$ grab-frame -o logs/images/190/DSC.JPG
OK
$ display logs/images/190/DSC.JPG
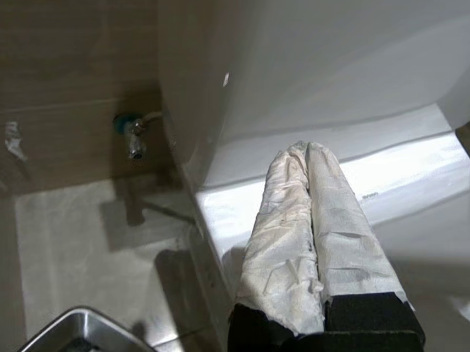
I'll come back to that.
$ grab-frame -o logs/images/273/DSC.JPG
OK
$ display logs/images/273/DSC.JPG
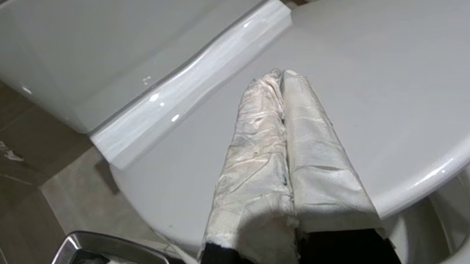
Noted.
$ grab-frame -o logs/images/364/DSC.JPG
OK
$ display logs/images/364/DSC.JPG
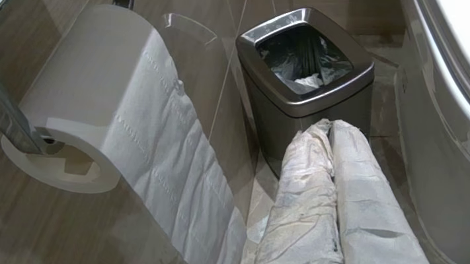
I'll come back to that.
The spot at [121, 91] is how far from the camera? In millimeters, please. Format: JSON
{"estimate_mm": 249}
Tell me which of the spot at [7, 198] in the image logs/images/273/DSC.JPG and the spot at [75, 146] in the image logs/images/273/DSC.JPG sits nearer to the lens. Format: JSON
{"estimate": "spot at [7, 198] in the image logs/images/273/DSC.JPG"}
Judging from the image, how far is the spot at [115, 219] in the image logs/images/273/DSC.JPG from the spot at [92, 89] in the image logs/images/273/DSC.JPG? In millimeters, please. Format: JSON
{"estimate_mm": 562}
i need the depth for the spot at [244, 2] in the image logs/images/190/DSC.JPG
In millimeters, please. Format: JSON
{"estimate_mm": 182}
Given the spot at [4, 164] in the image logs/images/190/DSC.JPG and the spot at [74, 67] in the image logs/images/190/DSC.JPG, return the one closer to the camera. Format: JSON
{"estimate": "spot at [74, 67] in the image logs/images/190/DSC.JPG"}
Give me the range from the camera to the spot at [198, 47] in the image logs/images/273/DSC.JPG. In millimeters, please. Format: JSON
{"estimate_mm": 633}
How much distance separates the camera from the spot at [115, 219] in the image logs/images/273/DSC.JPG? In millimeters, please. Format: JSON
{"estimate_mm": 1005}
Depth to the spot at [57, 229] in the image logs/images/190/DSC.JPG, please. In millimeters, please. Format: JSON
{"estimate_mm": 750}
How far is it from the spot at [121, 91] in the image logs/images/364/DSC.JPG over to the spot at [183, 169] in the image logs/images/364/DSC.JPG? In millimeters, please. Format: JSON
{"estimate_mm": 94}
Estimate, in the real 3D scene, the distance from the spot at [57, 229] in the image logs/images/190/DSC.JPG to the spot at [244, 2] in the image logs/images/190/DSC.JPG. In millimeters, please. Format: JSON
{"estimate_mm": 701}
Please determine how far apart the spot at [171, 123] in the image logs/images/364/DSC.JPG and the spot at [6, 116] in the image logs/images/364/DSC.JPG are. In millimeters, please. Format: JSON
{"estimate_mm": 115}
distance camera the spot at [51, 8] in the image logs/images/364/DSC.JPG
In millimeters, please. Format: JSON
{"estimate_mm": 328}
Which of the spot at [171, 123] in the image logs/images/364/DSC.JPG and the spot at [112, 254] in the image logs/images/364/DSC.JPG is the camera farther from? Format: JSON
{"estimate": "spot at [112, 254] in the image logs/images/364/DSC.JPG"}
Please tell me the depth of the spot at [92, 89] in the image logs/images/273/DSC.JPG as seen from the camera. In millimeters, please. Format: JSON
{"estimate_mm": 536}
